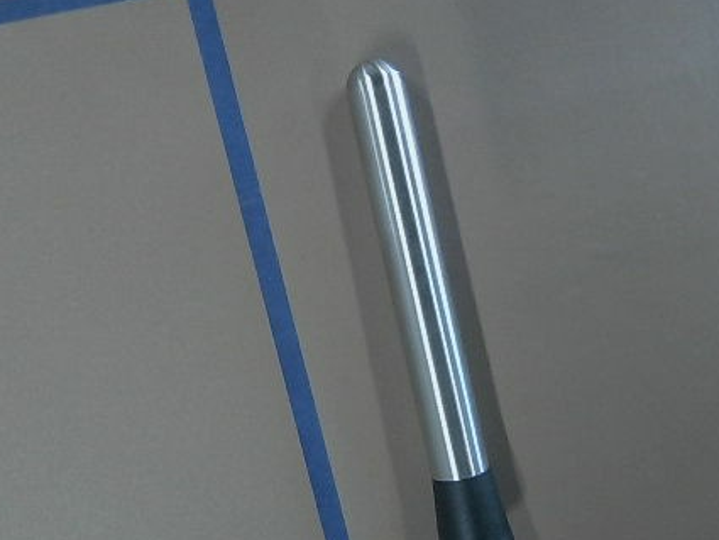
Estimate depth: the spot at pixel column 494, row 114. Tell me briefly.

Along the camera's viewing axis, the spot at pixel column 494, row 114 is 0.337 meters out.

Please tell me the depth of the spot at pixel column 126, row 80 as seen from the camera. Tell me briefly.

From the lens, the spot at pixel column 126, row 80 is about 0.320 meters away.

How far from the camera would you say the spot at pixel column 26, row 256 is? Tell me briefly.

Along the camera's viewing axis, the spot at pixel column 26, row 256 is 0.319 meters out.

